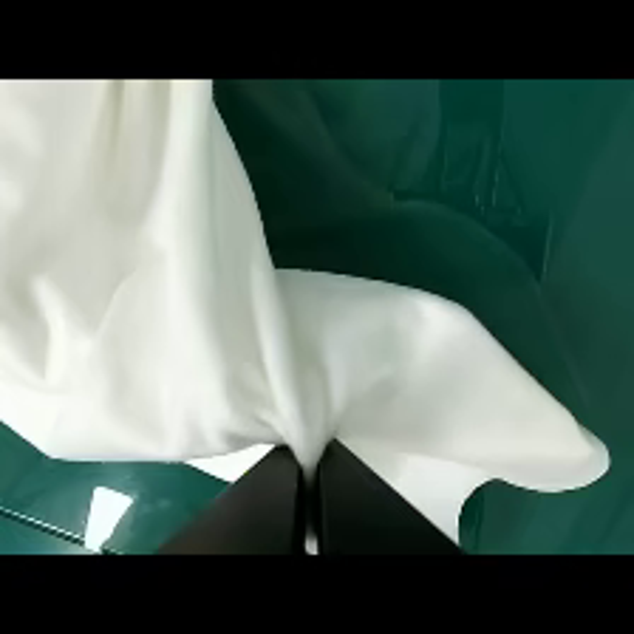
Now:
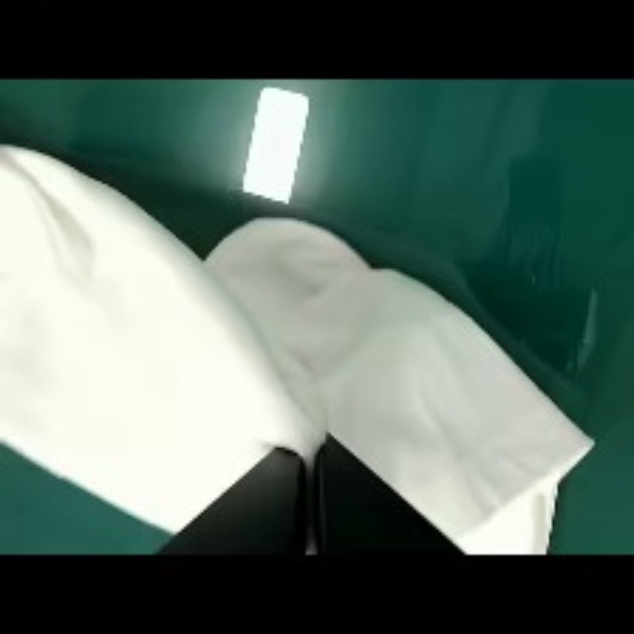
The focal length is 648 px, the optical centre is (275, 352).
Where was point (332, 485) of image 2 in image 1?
on the gripper
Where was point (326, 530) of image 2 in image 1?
on the gripper
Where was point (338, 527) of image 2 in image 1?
on the gripper
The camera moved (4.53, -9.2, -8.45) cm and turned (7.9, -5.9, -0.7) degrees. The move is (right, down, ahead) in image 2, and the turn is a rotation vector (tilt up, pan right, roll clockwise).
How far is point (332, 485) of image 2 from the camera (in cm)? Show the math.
In image 1: it moves with the camera, so can't triangulate
Depth by eye ≈ 13.0 cm
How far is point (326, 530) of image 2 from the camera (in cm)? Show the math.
In image 1: it moves with the camera, so can't triangulate
Depth by eye ≈ 11.0 cm
